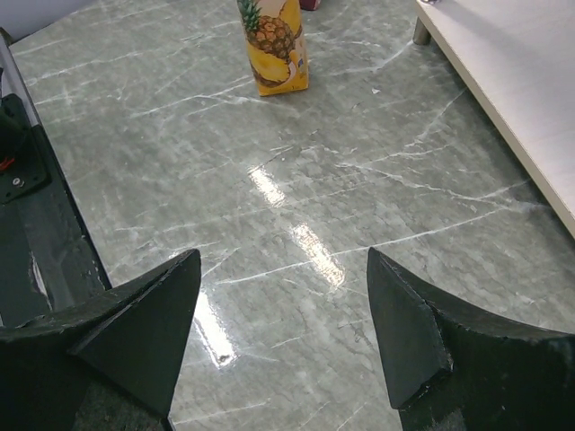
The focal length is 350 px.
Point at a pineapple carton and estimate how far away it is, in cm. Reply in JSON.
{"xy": [270, 21], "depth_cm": 38.9}
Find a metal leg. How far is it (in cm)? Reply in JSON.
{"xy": [422, 38], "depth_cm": 49.4}
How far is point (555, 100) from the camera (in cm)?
36.4
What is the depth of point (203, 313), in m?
0.383
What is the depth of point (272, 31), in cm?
40.1
